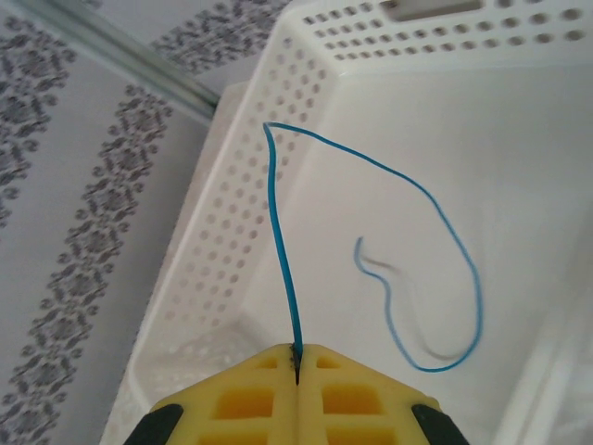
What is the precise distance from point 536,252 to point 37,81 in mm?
519

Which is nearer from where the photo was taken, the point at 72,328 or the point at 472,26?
the point at 472,26

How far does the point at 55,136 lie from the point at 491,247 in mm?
481

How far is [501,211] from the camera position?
216 millimetres

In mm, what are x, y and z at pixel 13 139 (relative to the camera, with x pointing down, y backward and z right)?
(-99, -411, -323)

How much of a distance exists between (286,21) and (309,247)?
0.620 feet

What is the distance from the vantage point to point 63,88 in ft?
1.433

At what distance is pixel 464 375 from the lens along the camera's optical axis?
204mm

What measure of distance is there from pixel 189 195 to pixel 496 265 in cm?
38.8

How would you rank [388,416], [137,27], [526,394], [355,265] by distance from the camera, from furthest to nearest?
[137,27], [355,265], [526,394], [388,416]

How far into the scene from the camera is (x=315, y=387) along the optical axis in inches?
2.74

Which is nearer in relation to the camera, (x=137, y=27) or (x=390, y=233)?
(x=390, y=233)

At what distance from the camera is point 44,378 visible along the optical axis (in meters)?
0.463

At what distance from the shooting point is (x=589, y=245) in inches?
7.23

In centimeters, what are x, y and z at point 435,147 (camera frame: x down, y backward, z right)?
(-5.6, -25.8, 9.9)

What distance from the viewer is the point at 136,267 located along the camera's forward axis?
1.727 feet

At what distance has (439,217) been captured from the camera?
242 millimetres

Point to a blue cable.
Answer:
[460,244]
